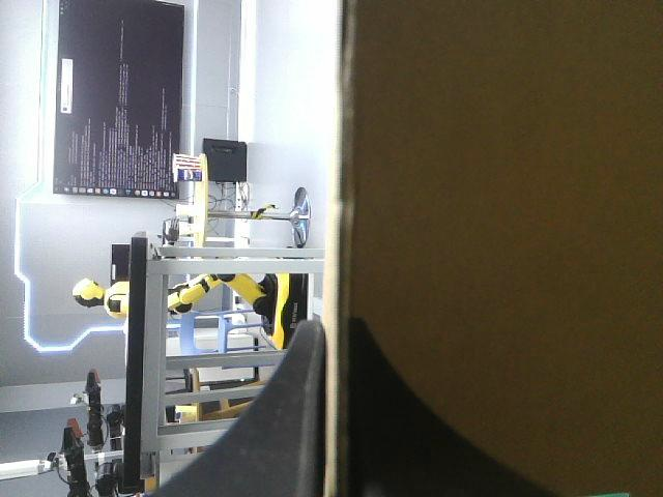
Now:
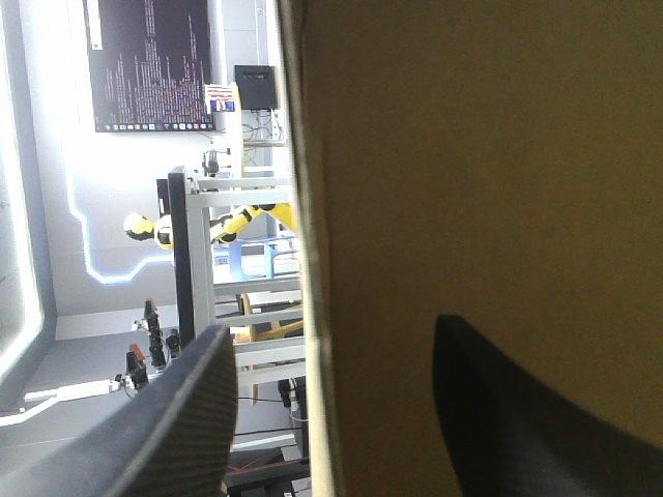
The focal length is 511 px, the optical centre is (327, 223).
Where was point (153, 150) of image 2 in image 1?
[112, 215]
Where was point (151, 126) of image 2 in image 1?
[112, 191]
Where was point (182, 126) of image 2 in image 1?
[145, 193]
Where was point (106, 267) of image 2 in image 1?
[45, 335]
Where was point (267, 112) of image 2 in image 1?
[232, 184]
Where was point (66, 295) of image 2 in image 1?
out of view
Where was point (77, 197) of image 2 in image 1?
[23, 258]
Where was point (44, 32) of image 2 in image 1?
[12, 93]
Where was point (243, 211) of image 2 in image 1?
[202, 281]
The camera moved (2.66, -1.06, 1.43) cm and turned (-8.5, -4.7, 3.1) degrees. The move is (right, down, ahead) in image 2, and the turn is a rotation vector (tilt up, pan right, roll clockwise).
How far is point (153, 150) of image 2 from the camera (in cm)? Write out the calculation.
Match in image 1: (112, 215)
Lens distortion: small
Without the rotation = (112, 215) rotated by (8.5, 4.7, -3.1) degrees = (156, 150)
Disparity in x = 156 - 153 = 3 px, too small to triangulate
Estimated depth: about 600.9 cm
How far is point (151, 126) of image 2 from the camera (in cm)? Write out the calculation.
Match in image 1: (112, 191)
Lens distortion: small
Without the rotation = (112, 191) rotated by (8.5, 4.7, -3.1) degrees = (153, 126)
Disparity in x = 153 - 151 = 2 px, too small to triangulate
Estimated depth: about 601.4 cm
